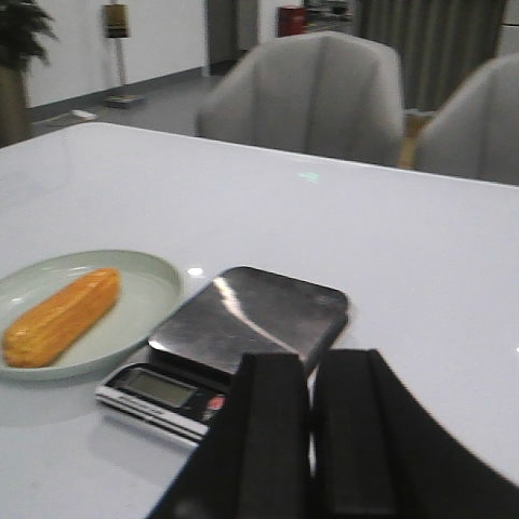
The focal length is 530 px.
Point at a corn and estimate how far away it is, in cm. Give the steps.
Pixel: (48, 329)
Endpoints: (8, 363), (115, 269)
Size in pixels = sqrt((115 - 8)^2 + (363 - 269)^2) = 142 px
True size: about 13.0 cm
Depth = focal length * true size / size in pixels = 530 * 13.0 / 142 = 48.5 cm
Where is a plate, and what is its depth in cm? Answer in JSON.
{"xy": [151, 283], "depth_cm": 56.4}
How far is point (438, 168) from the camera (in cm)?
107.5
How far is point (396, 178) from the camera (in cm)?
85.6
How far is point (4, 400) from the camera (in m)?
0.430
